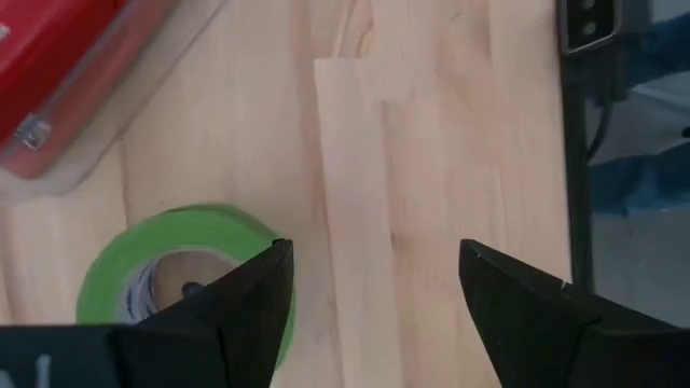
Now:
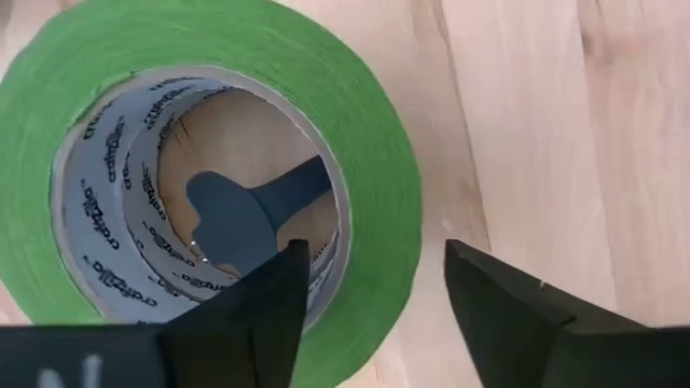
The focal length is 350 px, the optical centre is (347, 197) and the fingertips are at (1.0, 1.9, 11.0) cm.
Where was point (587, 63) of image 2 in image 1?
[392, 248]
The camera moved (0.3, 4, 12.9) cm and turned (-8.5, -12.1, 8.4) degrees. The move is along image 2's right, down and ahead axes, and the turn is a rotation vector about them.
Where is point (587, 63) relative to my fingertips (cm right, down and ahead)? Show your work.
Match in image 1: (392, 248)
Lens distortion: small
Without the rotation = (392, 248) rotated by (8.5, 12.1, -8.4) degrees = (473, 184)
Disparity in y = 184 - 63 = 121 px
Pixels from centre = 184 - 197 = -13 px
Depth = (focal length * move down - pixels from centre * move ahead) / disparity = (350 * 4 - (-13) * 12.9) / 121 = (1400 - (-167.7)) / 121 = 1567.7 / 121 = 13.0 cm
Right of the camera = (x - centre x) * depth / focal length = (587 - 347) * 13.0 / 350 = 8.9 cm
Down from the camera = (y - centre y) * depth / focal length = (63 - 197) * 13.0 / 350 = -5.0 cm
Offset = (right, down, depth) - fingertips = (8.9, -5.0, 13.0) - (1.0, 1.9, 11.0) = (7.9, -6.9, 2.0) cm
Between the fingers? no
